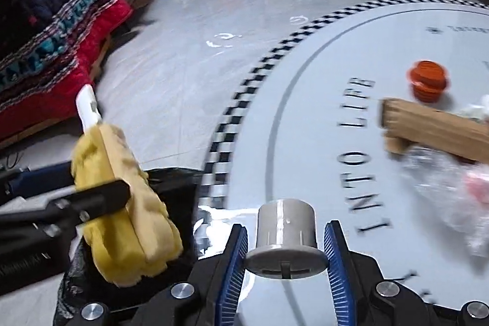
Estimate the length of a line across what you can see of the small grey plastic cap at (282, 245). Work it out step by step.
Real span ≈ 3.2 cm
Edge pixels: (274, 200), (289, 280)
Span in the image = sqrt((289 - 274)^2 + (280 - 200)^2) = 81 px
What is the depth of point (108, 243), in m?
0.145
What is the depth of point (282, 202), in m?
0.118
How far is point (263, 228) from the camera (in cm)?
11.2
